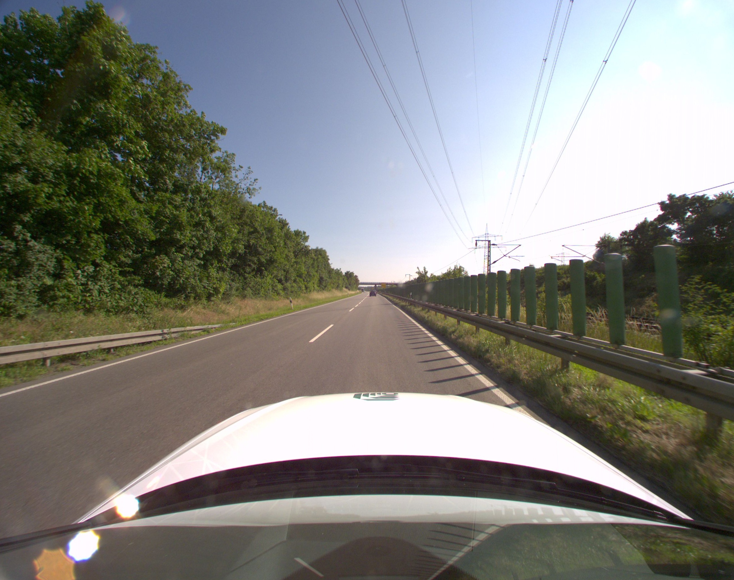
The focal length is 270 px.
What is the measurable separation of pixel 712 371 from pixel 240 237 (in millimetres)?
20327

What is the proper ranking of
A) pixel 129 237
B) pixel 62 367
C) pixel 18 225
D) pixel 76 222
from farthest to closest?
1. pixel 129 237
2. pixel 76 222
3. pixel 18 225
4. pixel 62 367

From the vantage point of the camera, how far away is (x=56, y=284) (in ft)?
29.2

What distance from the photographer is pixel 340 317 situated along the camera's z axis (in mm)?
15699

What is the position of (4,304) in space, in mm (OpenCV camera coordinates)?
(-9993, 416, 7462)

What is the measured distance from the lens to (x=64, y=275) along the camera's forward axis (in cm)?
987

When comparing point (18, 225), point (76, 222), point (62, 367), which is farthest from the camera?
point (76, 222)

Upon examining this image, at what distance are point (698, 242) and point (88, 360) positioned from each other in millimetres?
50055

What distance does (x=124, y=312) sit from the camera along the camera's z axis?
10849mm

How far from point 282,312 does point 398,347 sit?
46.8ft

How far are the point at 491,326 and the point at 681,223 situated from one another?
43239mm

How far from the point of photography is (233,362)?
591cm

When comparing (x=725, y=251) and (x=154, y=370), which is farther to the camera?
(x=725, y=251)

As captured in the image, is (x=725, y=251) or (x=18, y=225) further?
(x=725, y=251)

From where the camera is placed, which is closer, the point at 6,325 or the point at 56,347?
the point at 56,347

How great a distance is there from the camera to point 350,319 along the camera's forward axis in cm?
1418

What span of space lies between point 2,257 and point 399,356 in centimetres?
1129

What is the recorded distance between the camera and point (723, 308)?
23.5 m

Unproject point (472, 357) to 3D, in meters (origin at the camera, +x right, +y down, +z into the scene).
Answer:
(2.19, 1.50, 6.03)

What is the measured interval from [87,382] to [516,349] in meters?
8.20

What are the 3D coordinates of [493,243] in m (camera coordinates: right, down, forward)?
(13.16, -4.78, 29.79)

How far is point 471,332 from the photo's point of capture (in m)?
8.71

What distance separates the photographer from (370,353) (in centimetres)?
648
